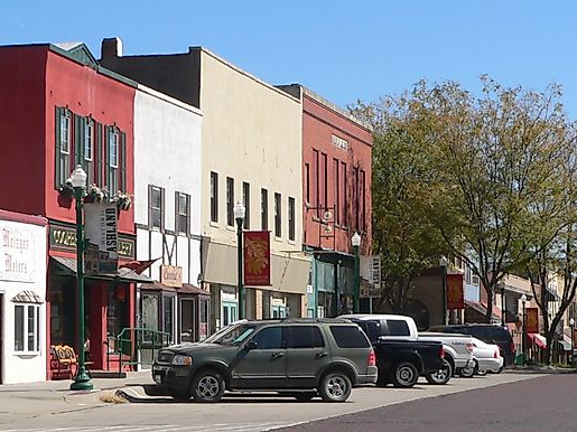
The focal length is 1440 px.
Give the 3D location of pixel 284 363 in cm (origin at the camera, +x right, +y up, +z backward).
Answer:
(-9, -288, -2820)

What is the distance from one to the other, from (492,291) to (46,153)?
34419 mm

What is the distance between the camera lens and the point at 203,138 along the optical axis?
43591 mm

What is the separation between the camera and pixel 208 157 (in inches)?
1736

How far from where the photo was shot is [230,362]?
27728 mm

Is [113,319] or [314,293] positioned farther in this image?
[314,293]

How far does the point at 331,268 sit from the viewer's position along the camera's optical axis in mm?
57788

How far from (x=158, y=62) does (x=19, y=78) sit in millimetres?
10912

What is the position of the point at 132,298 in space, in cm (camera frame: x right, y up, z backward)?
(-419, -222, -3869)

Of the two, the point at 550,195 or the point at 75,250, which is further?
the point at 550,195

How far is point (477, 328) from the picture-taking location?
52.8 metres

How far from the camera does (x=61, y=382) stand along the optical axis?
3268 centimetres

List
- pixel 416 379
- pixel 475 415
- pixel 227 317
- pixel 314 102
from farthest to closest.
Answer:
pixel 314 102, pixel 227 317, pixel 416 379, pixel 475 415

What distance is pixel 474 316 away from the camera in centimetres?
7986

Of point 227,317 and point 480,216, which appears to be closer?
point 227,317

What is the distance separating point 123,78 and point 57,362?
8.51 metres

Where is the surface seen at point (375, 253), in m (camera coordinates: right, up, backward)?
(4.15, -1.79, -68.76)

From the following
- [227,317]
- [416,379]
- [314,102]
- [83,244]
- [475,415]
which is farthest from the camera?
[314,102]

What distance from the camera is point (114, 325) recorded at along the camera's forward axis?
38.2 m

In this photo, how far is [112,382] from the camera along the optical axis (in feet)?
108

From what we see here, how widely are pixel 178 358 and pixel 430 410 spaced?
5088 millimetres

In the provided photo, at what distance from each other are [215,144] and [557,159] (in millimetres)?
23037

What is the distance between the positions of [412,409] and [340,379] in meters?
2.97
